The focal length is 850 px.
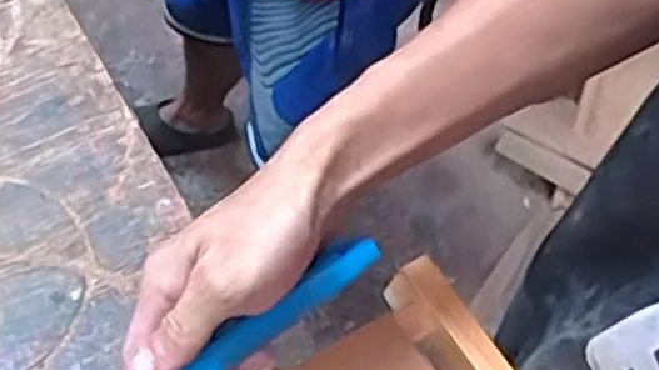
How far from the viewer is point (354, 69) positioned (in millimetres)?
869

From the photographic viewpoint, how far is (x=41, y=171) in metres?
0.540

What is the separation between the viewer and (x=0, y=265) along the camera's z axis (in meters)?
0.501

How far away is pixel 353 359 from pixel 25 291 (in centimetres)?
19.6

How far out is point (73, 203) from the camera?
0.530m

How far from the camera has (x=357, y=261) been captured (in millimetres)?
406

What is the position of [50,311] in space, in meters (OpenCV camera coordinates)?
(-0.166, 0.076, 0.488)

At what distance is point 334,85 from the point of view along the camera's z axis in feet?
2.875

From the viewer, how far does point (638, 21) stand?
39.3cm

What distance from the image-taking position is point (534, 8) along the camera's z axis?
0.382m

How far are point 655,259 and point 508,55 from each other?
4.14 inches

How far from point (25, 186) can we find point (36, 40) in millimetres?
130

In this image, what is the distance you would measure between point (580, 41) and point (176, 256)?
199 mm

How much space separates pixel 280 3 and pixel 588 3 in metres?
0.446

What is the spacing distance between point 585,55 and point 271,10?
45.5 cm

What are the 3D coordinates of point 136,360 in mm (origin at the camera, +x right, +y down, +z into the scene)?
(-86, 78, 371)

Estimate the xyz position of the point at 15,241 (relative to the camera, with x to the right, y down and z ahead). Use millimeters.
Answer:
(-197, 37, 510)

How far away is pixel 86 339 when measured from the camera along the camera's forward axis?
48.2 centimetres
